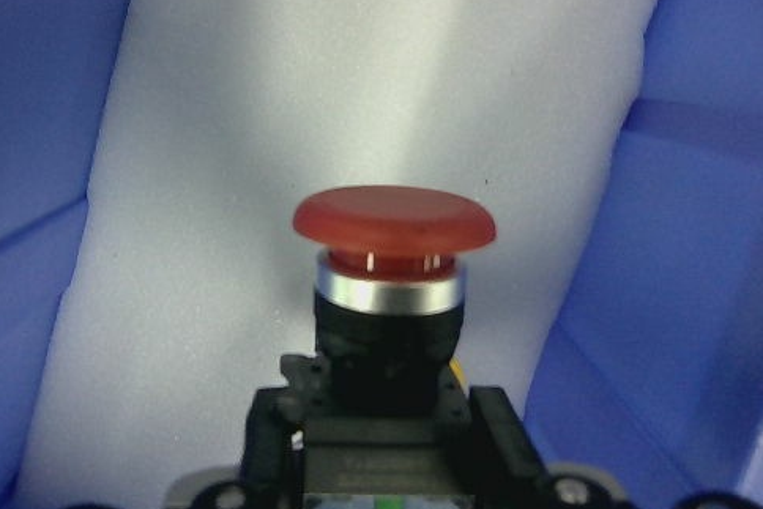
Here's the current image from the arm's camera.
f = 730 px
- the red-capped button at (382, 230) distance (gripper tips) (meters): 0.047
